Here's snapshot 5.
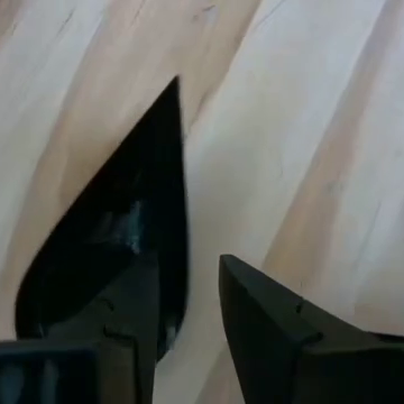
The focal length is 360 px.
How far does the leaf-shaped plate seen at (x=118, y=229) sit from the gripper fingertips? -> 0.026 m.
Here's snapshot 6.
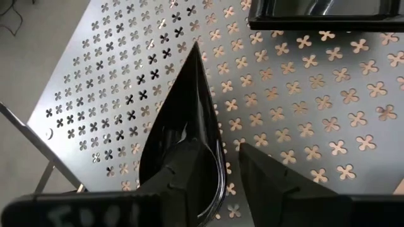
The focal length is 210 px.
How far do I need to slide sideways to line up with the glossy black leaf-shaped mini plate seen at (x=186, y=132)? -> Left 0.020 m.
